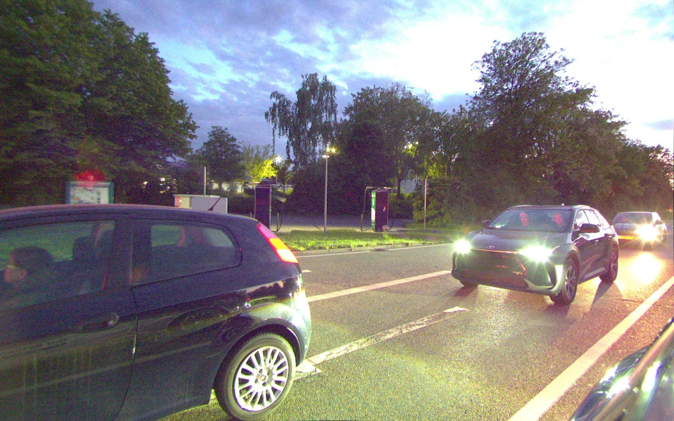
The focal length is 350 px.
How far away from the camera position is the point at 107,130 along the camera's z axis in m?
22.8

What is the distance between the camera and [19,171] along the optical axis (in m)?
18.5

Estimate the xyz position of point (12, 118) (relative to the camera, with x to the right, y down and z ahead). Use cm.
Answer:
(-1659, -442, 1808)

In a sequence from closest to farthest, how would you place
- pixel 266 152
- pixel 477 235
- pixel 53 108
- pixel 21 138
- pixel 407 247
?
1. pixel 477 235
2. pixel 407 247
3. pixel 53 108
4. pixel 21 138
5. pixel 266 152

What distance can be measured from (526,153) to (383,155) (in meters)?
13.2

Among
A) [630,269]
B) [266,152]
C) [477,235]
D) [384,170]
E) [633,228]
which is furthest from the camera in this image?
[266,152]

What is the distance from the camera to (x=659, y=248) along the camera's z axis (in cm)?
1345

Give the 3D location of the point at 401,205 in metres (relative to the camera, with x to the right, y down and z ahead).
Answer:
(8.46, -0.18, 42.67)

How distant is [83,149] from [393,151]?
32064 millimetres

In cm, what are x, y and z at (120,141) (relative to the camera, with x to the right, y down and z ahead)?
(-1362, -398, 2237)

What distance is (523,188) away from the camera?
28.8 m

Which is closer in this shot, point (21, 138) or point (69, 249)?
point (69, 249)

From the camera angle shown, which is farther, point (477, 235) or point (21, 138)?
point (21, 138)

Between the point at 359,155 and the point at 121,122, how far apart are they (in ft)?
73.3

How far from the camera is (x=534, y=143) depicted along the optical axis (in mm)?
33277

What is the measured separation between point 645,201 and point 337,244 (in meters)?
78.9

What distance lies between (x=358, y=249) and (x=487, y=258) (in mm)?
6529

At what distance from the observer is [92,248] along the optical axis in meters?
2.02

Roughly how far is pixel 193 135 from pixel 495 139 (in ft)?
93.5

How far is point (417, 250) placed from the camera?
1218cm

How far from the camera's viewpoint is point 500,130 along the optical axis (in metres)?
35.8

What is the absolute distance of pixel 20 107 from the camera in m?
18.7
